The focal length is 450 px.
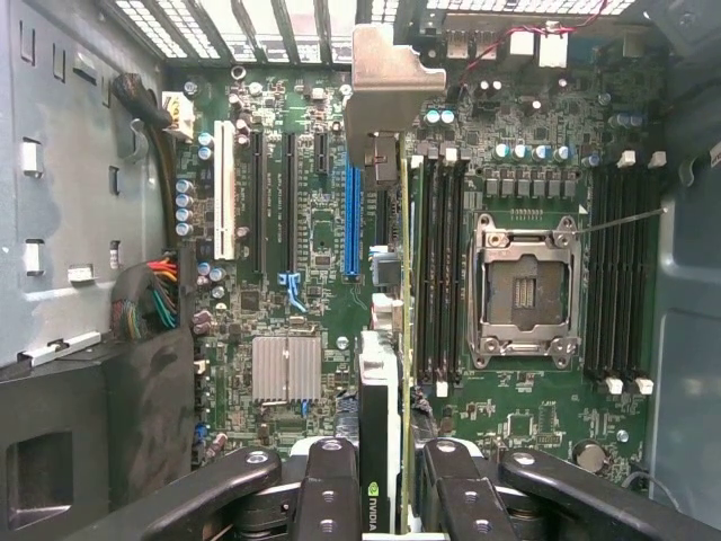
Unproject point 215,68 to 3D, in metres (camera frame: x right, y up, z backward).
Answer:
(-0.093, 0.134, -0.284)

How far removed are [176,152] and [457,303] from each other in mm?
208

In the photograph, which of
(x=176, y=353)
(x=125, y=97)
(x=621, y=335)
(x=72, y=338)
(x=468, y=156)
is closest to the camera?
(x=72, y=338)

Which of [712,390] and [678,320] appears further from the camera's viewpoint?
[678,320]

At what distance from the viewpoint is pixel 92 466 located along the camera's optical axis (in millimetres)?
176

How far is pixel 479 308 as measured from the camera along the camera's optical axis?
29.5 cm

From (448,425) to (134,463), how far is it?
0.634ft

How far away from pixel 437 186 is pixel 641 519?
23.4cm

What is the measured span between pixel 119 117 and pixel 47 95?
5.6 cm

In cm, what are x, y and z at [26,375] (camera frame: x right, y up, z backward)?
(-12.0, -3.6, -15.8)

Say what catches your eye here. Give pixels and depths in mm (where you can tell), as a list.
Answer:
- gpu [381, 389]
- motherboard [304, 242]: 292 mm

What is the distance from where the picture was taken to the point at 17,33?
0.532ft

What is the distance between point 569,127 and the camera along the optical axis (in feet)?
0.956

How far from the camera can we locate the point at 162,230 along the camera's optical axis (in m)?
0.283

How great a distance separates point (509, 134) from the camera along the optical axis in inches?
11.44

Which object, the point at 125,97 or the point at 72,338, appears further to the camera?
the point at 125,97

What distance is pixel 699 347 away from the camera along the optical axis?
0.866 ft

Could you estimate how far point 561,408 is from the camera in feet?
0.995
